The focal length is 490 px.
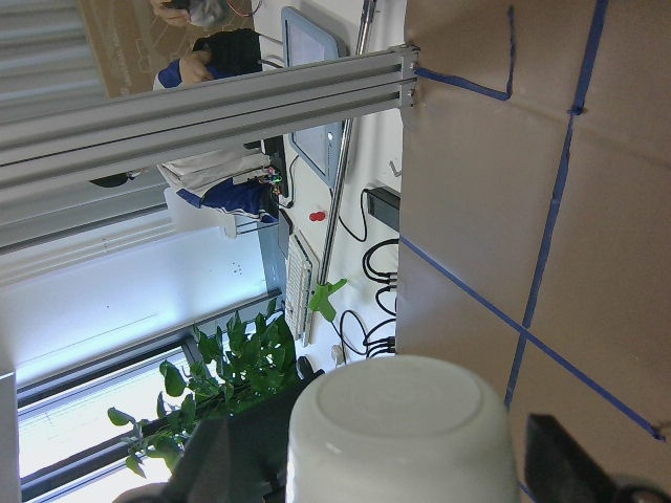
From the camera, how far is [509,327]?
0.571 meters

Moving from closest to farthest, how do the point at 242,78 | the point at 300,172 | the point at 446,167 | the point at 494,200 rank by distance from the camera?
the point at 242,78, the point at 494,200, the point at 446,167, the point at 300,172

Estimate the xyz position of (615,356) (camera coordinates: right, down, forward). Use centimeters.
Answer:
(25.8, 9.8, 45.2)

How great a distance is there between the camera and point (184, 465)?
117 millimetres

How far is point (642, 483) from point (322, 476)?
1.621 ft

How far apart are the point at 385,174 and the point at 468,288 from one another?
0.299 m

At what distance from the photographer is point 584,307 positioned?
0.465 m

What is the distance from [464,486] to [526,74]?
1.361ft

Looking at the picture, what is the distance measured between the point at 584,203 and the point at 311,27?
59.6cm

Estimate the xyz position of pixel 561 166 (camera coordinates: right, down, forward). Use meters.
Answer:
(0.201, -0.077, 0.439)

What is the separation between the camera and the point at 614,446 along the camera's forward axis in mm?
487

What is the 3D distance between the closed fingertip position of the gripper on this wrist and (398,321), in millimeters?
657

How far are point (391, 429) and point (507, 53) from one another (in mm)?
425

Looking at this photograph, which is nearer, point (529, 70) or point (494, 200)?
point (529, 70)

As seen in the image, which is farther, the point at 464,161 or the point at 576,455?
the point at 464,161

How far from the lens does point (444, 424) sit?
0.121 m

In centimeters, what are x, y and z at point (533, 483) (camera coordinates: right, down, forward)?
(5.6, 6.7, 14.0)

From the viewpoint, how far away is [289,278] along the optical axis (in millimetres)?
1456

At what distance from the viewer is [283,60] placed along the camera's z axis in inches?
39.10

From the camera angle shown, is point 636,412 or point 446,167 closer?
point 636,412

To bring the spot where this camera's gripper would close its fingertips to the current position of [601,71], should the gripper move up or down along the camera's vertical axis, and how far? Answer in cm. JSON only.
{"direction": "up", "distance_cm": 19.8}

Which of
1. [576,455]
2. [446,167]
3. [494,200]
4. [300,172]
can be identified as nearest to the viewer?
[576,455]

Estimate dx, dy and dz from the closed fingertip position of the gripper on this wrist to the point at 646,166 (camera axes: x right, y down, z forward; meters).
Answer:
(0.224, -0.123, 0.211)

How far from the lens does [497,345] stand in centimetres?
60.1

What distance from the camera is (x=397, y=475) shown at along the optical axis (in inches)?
4.43

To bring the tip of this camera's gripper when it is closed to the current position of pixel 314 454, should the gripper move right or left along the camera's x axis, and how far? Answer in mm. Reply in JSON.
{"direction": "left", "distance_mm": 18}

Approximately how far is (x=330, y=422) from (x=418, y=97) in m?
0.513
